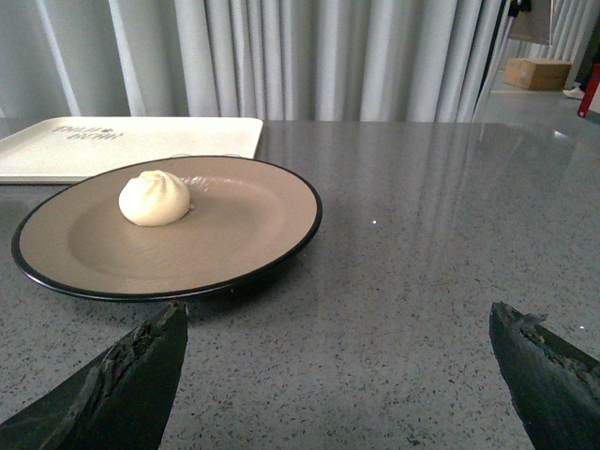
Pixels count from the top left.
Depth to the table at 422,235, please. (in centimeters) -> 35.6 cm
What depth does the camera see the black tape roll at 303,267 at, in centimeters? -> not in frame
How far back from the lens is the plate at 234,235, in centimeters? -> 31.0 cm
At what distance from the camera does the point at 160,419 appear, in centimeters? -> 8.8 cm
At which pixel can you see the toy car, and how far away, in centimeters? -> no toy car in view
